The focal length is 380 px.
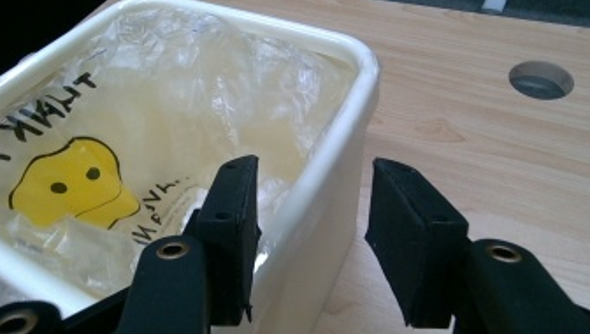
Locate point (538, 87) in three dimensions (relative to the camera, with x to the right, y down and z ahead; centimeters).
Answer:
(21.4, -7.1, 34.1)

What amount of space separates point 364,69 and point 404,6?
0.311 meters

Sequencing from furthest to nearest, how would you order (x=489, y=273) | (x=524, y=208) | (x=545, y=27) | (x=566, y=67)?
(x=545, y=27) > (x=566, y=67) > (x=524, y=208) > (x=489, y=273)

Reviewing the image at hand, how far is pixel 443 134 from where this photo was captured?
1.042 ft

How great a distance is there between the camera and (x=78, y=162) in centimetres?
21.1

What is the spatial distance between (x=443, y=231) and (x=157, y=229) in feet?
0.711

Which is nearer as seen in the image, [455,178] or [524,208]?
[524,208]

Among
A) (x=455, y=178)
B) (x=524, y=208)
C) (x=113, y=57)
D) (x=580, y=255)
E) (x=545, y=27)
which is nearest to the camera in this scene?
(x=113, y=57)

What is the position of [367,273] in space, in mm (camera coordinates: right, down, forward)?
(49, 71, 259)

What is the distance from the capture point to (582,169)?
0.284m

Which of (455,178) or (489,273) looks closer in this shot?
(489,273)

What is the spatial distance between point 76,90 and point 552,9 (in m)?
1.645

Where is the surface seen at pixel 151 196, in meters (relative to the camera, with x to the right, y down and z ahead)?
(-0.097, 0.020, 0.255)

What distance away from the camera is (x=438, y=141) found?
0.315 metres

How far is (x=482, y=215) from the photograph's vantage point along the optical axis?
0.273 metres

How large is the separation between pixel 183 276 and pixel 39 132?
180 mm

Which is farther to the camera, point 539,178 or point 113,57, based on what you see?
point 539,178

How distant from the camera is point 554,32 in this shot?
0.371 m

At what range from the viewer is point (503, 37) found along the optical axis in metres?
0.376

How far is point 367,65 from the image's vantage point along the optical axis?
163 mm

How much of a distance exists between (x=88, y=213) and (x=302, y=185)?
16.6cm

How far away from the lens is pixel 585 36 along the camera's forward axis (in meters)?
0.362

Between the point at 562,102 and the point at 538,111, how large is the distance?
23 millimetres
